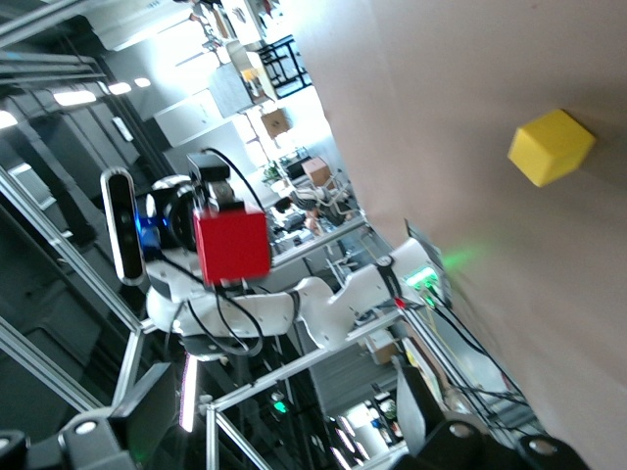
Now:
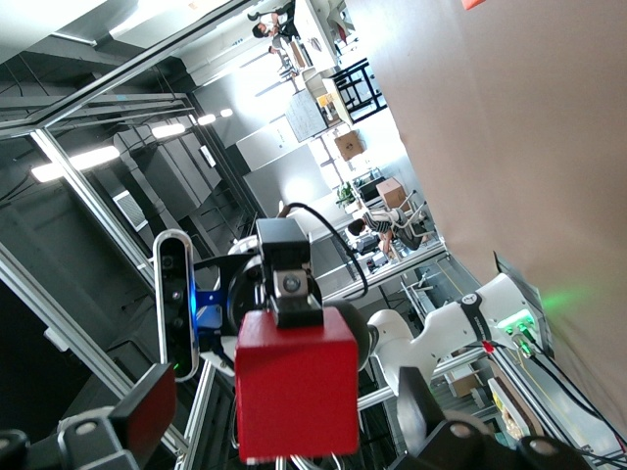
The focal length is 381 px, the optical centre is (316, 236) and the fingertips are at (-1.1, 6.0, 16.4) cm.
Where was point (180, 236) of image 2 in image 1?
[125, 173]
